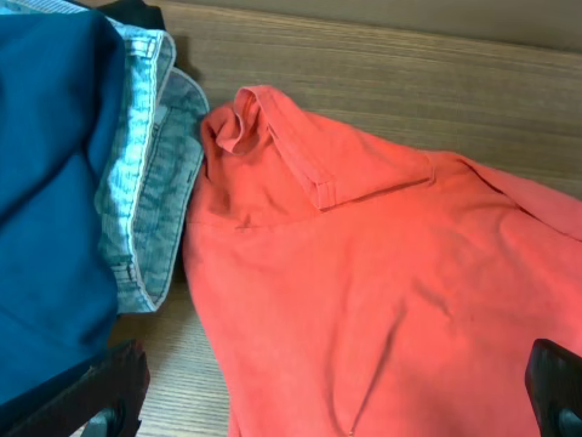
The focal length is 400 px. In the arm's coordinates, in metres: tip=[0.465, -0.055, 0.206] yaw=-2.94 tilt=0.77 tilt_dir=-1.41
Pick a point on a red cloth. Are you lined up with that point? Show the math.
Red cloth: at (389, 262)
Spot straight below the gripper: (323, 351)
Error right in the image ≈ 0.052 m
Error up in the image ≈ 0.070 m
Image right, in the arm's axes = (cos(yaw), sin(yaw)) = (cos(-2.94), sin(-2.94)) = (-0.980, -0.200)
Image up, in the arm's axes = (-sin(yaw), cos(yaw)) = (0.200, -0.980)
Move = error right * image right + error up * image up = 0.052 * (-0.980, -0.200) + 0.070 * (0.200, -0.980) = (-0.037, -0.079) m
New position = tip + move = (0.465, -0.055) + (-0.037, -0.079) = (0.428, -0.134) m
Distance to move = sqrt((-0.037)^2 + (-0.079)^2) = 0.087 m
Lined up (within 0.02 m)? 0.087 >= 0.02, so no
